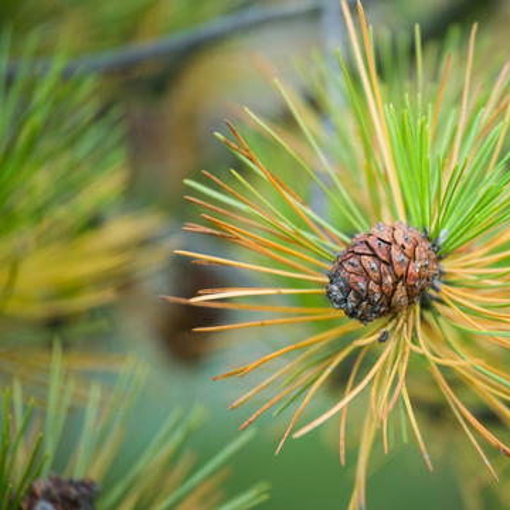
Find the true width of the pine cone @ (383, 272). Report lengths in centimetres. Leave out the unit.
3.4

